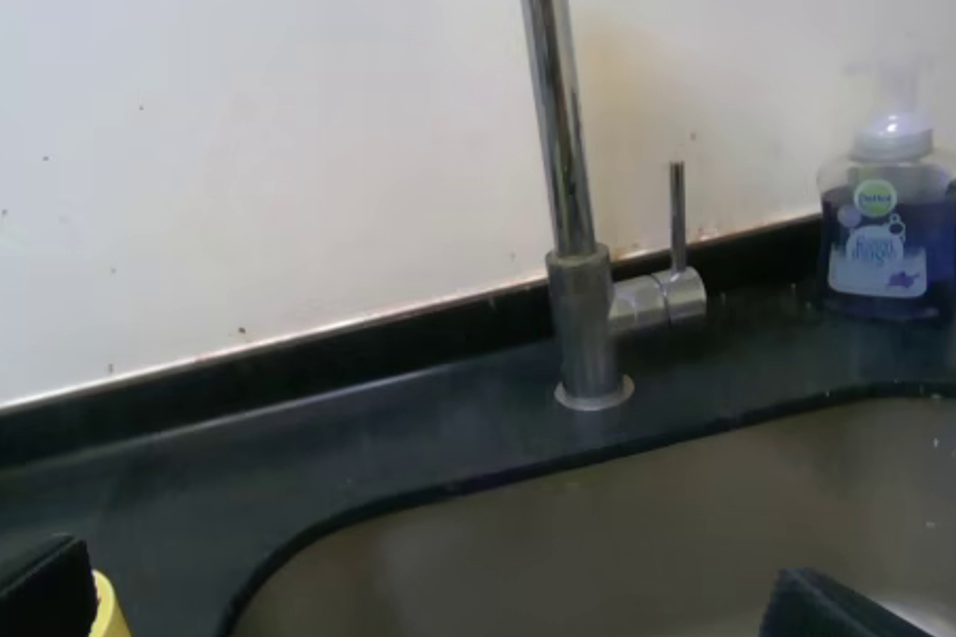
Operator: In a frame centered on the soap bottle at (891,225) with image x pointing right, is the x coordinate of the faucet at (570,170) negative or positive?
Robot: Negative.
Operator: Facing the camera, which way do I nudge the soap bottle at (891,225) so it gets nearer the faucet at (570,170), my left or right?
Robot: Right.
